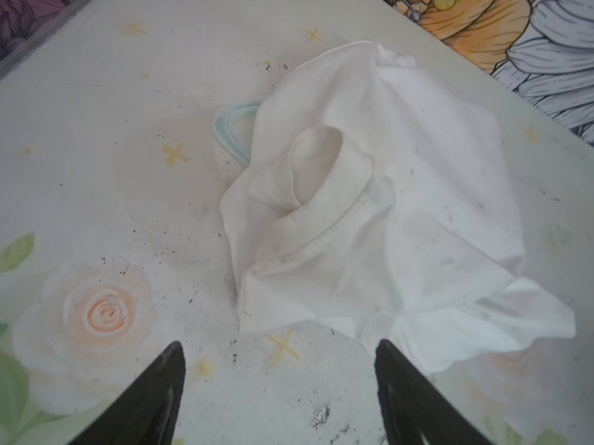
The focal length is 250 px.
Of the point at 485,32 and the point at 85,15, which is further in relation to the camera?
the point at 485,32

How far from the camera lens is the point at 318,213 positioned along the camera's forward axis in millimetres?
178

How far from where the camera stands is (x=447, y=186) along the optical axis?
0.190 metres

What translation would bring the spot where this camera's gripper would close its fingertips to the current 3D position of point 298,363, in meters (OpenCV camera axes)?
(0.007, 0.064, 0.121)

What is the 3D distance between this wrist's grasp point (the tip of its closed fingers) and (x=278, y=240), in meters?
0.107

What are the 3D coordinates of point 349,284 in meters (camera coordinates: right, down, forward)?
(0.038, 0.043, 0.188)

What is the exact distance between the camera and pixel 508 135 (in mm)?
357

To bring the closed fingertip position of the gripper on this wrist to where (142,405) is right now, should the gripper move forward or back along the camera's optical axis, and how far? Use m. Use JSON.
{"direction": "back", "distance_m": 0.030}

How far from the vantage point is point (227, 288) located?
214 mm

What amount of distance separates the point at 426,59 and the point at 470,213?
0.868ft

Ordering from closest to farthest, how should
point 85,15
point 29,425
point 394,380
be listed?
point 394,380
point 29,425
point 85,15

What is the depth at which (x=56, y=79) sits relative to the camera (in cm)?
21.1

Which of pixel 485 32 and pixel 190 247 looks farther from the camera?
pixel 485 32

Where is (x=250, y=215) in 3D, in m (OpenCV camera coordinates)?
(-0.043, -0.006, 0.225)

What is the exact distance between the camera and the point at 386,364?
0.091 m

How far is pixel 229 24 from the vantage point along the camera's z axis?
276 mm

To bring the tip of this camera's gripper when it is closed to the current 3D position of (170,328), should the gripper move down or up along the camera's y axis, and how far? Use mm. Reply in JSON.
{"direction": "down", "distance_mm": 30}

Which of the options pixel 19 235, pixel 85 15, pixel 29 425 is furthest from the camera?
pixel 85 15

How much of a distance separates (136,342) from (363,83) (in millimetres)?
259

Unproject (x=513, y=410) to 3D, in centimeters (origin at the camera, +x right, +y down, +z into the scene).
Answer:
(21.1, 17.2, 26.3)

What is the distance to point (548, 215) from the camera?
0.343m

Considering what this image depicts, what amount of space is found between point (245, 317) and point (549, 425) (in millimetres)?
324

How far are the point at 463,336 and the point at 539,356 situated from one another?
16.5 cm

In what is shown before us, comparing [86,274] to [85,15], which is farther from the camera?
[85,15]

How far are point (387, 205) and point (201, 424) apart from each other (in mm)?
201

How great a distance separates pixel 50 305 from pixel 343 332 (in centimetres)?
23.1

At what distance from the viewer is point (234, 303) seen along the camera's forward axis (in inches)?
8.38
